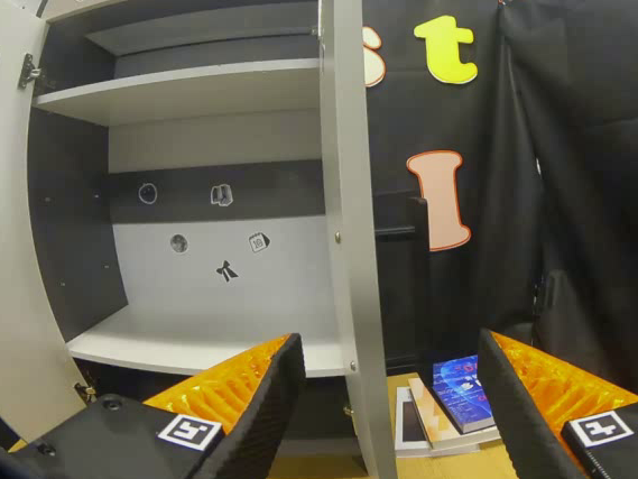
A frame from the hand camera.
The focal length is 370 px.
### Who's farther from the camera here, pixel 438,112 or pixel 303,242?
pixel 438,112

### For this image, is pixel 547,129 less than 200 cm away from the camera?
yes

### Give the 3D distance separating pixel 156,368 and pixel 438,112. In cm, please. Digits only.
99.4

